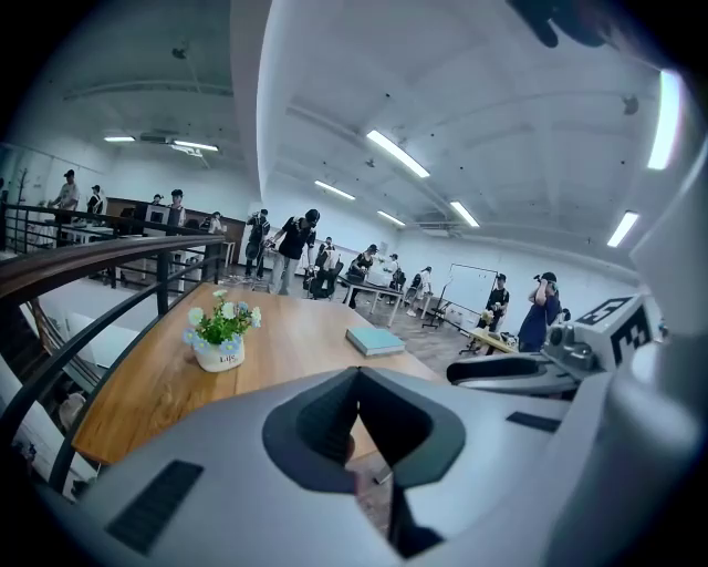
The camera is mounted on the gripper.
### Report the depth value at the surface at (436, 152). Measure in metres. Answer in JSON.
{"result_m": 2.50}

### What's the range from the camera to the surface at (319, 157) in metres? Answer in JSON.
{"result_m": 3.58}

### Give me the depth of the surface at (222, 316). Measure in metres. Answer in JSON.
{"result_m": 0.29}

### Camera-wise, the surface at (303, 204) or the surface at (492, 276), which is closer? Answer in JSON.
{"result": "surface at (492, 276)"}

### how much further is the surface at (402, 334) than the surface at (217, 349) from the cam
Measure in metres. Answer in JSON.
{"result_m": 2.60}

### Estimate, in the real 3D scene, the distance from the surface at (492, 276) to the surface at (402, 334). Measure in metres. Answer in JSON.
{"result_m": 2.02}

